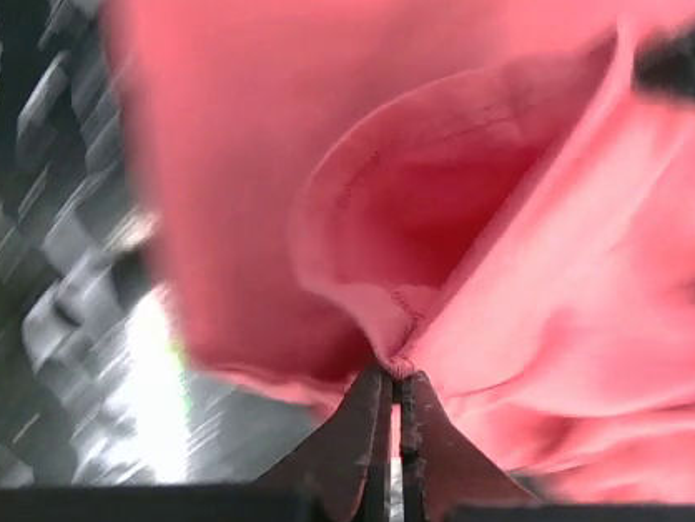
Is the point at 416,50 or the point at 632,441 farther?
the point at 632,441

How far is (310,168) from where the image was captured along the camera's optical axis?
255 mm

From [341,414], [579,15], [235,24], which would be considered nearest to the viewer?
[341,414]

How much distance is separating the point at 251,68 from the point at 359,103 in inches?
1.69

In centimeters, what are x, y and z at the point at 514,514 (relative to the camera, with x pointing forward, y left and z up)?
(3.2, -0.9, -1.3)

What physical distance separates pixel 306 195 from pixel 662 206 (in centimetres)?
15.3

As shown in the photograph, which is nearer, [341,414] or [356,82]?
[341,414]

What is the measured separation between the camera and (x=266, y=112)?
0.255 m

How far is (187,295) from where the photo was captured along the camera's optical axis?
260mm

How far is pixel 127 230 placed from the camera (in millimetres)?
251

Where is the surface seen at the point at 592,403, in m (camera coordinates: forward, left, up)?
(0.272, -0.107, -0.062)

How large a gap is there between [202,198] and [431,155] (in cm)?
8.9

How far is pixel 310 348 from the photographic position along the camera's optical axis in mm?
244

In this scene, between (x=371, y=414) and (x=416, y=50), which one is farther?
(x=416, y=50)

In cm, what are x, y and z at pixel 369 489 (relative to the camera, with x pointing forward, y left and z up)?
(7.8, -0.3, -2.8)

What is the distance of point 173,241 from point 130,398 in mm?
63

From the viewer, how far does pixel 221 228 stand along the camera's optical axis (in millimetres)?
255

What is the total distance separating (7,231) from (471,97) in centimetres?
16.8

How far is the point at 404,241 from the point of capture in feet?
0.749

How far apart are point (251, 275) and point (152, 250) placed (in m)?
0.039

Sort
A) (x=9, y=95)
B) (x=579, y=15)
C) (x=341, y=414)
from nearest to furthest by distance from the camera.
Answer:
(x=341, y=414), (x=9, y=95), (x=579, y=15)

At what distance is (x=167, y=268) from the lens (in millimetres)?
257

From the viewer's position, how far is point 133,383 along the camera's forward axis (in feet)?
0.839
